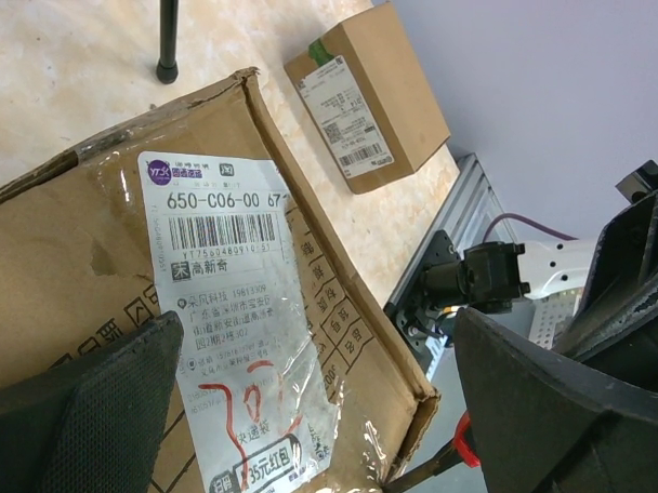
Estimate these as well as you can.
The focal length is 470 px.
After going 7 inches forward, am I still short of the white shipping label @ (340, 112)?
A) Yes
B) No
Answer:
A
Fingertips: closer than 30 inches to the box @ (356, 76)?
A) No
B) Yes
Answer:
B
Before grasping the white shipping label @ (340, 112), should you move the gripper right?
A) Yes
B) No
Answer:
A
